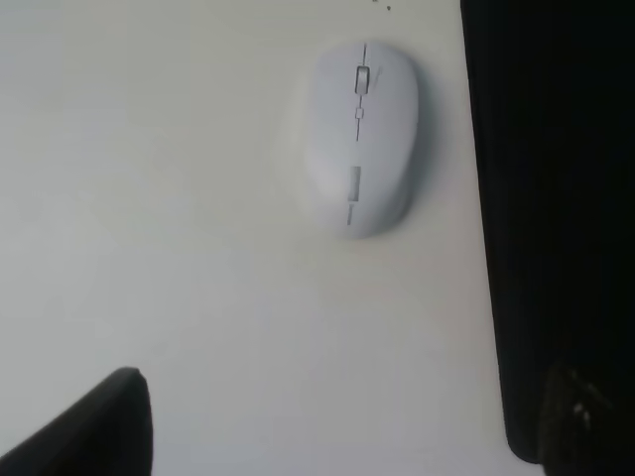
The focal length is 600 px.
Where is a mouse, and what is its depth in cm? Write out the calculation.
Location: (362, 108)
Edge pixels: (354, 238), (367, 41)
Apparent size = √((367 - 354)² + (238 - 41)²) = 197 px
True size ≈ 10.6 cm
Distance = focal length · true size / apparent size = 600 · 10.6 / 197 = 32.3 cm
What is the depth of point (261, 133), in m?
0.34
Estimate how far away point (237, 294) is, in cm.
33.7
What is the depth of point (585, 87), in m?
0.33
